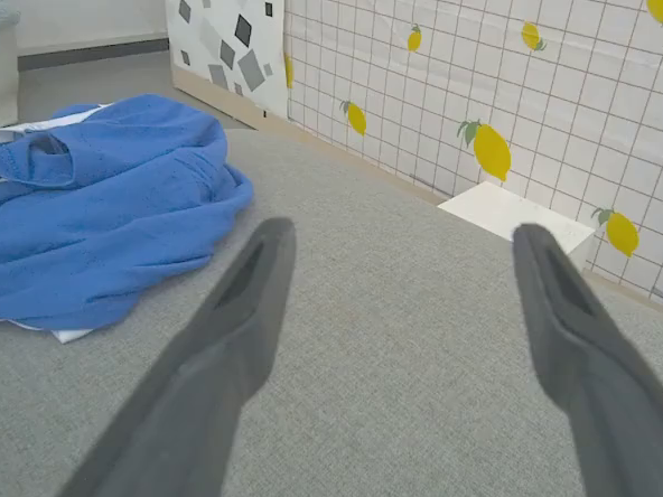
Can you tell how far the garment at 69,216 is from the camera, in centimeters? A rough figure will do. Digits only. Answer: 34
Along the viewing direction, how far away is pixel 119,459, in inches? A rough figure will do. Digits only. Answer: 3
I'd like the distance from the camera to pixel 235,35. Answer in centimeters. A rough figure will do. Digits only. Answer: 139
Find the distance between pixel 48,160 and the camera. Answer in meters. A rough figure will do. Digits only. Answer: 0.38
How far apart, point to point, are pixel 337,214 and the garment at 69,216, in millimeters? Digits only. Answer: 189
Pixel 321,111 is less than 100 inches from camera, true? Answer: yes
